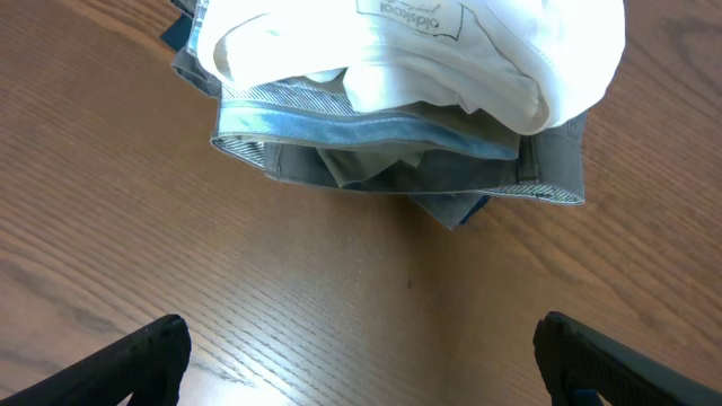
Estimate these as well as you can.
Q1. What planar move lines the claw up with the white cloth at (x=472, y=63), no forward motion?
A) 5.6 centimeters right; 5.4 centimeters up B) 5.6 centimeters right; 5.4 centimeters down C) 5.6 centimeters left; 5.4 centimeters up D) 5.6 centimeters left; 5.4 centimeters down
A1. A) 5.6 centimeters right; 5.4 centimeters up

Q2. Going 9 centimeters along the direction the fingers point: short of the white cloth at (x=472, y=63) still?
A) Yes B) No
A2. A) Yes

